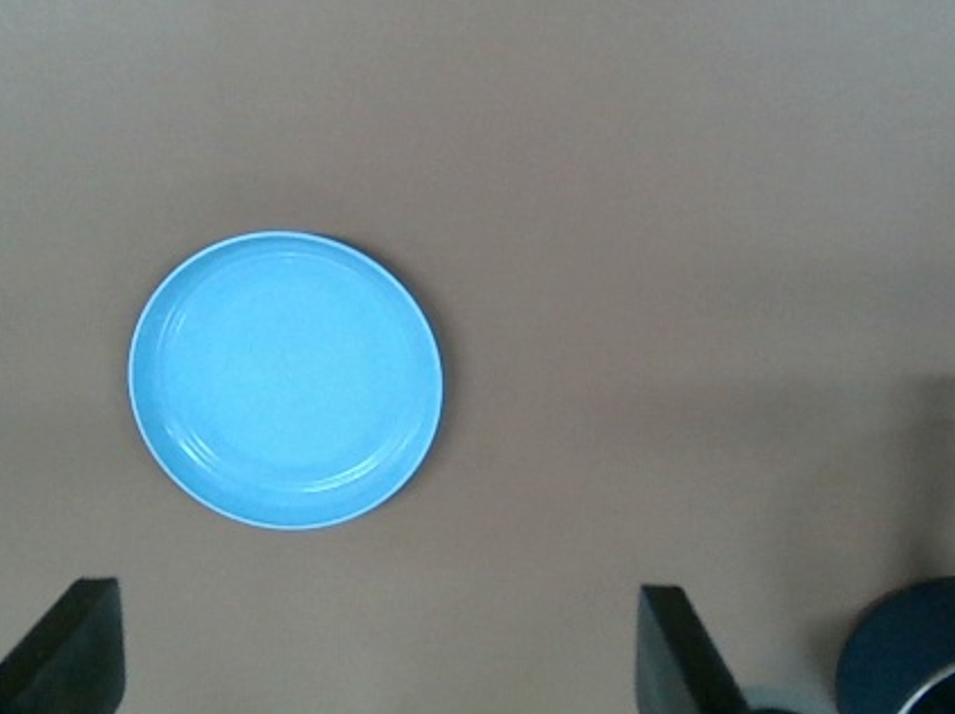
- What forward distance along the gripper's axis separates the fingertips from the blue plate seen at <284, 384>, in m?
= 0.407
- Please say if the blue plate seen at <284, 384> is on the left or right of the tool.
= left
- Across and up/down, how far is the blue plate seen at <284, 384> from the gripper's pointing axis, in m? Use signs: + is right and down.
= [-0.090, 0.051]
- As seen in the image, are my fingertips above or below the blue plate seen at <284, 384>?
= below
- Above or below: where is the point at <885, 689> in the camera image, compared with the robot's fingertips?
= below
